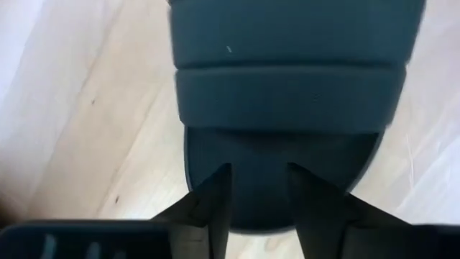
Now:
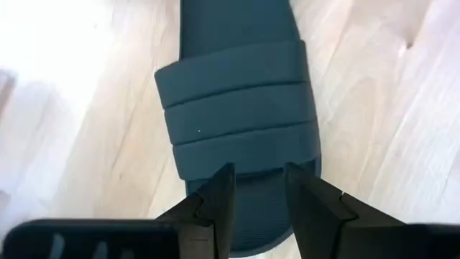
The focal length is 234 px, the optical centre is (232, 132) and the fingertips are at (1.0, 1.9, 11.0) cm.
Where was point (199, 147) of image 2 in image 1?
[217, 79]
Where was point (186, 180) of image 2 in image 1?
[187, 125]
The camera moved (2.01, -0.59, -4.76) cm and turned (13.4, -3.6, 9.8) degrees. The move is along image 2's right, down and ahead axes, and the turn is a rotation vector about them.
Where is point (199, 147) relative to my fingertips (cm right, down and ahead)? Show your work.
Match in image 1: (217, 79)
Lens distortion: small
Without the rotation = (217, 79) rotated by (-13.4, 3.6, -9.8) degrees = (228, 136)
Parallax in x = 228 - 199 = 29 px
Pixels from centre = 228 - 232 = -4 px
Depth = (focal length * move right - pixels from centre * move ahead) / parallax = (234 * 2.01 - (-4) * (-4.76)) / 29 = (470.34 - 19.04) / 29 = 451.3 / 29 = 15.6 cm
Right of the camera = (x - centre x) * depth / focal length = (199 - 232) * 15.6 / 234 = -2.2 cm
Down from the camera = (y - centre y) * depth / focal length = (147 - 132) * 15.6 / 234 = 1.0 cm
Offset = (right, down, depth) - fingertips = (-2.2, 1.0, 15.6) - (1.0, 1.9, 11.0) = (-3.2, -0.9, 4.6) cm
Is that point where the fingertips would close? no
